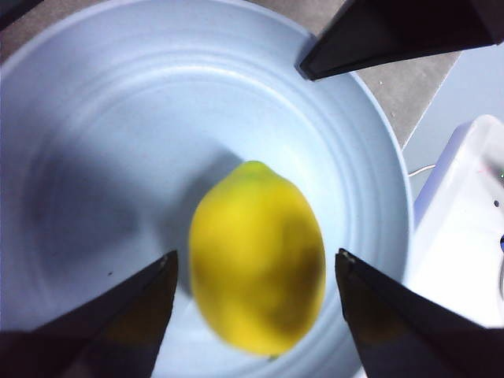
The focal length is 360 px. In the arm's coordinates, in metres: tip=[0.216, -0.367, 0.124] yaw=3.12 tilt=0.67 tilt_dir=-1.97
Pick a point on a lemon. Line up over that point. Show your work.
Lemon: at (256, 255)
Where the gripper would land: (257, 261)
Offset right in the picture ≈ 0.000 m
Offset up in the picture ≈ 0.003 m
Picture right, in the arm's axes = (cos(yaw), sin(yaw)) = (cos(3.12), sin(3.12)) = (-1.000, 0.022)
Picture up, in the arm's axes = (-sin(yaw), cos(yaw)) = (-0.022, -1.000)
Move = offset right × picture right + offset up × picture up = 0.000 × (-1.000, 0.022) + 0.003 × (-0.022, -1.000) = (0.000, -0.003) m
Target = tip + move = (0.216, -0.367) + (0.000, -0.003) = (0.216, -0.370) m
Length of the move = √(0.000² + (-0.003)²) = 0.003 m
Already lined up (within 0.02 m)? 0.003 < 0.02, so yes
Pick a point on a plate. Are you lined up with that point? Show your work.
Plate: at (95, 157)
Where the gripper would land: (257, 261)
Offset right in the picture ≈ -0.069 m
Offset up in the picture ≈ 0.058 m
Picture right, in the arm's axes = (cos(yaw), sin(yaw)) = (cos(3.12), sin(3.12)) = (-1.000, 0.022)
Picture up, in the arm's axes = (-sin(yaw), cos(yaw)) = (-0.022, -1.000)
Move = offset right × picture right + offset up × picture up = -0.069 × (-1.000, 0.022) + 0.058 × (-0.022, -1.000) = (0.068, -0.060) m
Target = tip + move = (0.216, -0.367) + (0.068, -0.060) = (0.284, -0.427) m
Length of the move = √(0.068² + (-0.060)²) = 0.091 m
Lined up (within 0.02 m)? 0.091 ≥ 0.02, so no
